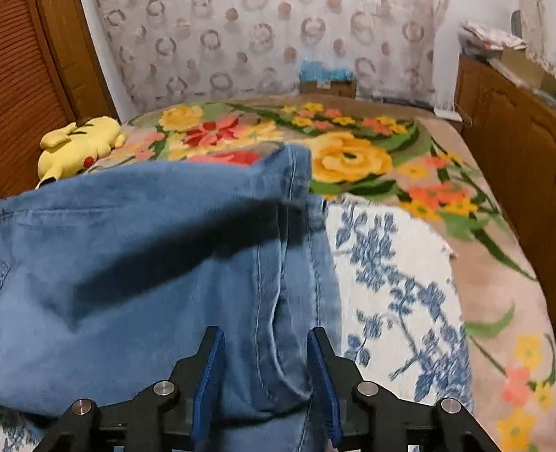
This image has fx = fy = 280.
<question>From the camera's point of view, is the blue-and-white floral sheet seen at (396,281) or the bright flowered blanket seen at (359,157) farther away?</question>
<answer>the bright flowered blanket</answer>
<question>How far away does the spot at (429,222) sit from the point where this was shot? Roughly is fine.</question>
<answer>21 inches</answer>
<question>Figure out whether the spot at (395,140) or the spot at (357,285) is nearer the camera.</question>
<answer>the spot at (357,285)</answer>
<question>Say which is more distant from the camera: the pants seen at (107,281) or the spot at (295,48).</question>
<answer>the spot at (295,48)</answer>
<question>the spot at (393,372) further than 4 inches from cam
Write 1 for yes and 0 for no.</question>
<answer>1</answer>
